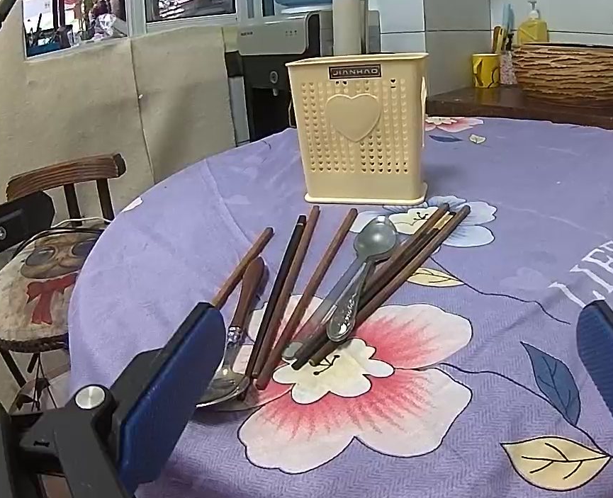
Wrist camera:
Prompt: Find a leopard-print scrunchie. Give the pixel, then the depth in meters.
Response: no leopard-print scrunchie in this image

Prompt: More than 1 metre between the camera and point (66, 290)? Reply YES or NO.
Response: NO

Prompt: Point to a grey spoon.
Response: (360, 273)

Prompt: Where in the image can you see a cream perforated holder?
Response: (356, 128)

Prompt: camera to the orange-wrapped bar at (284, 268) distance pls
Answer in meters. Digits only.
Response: not in this picture

Prompt: What's the distance from my viewpoint to point (324, 355) in meters? Digits only.
Response: 0.263

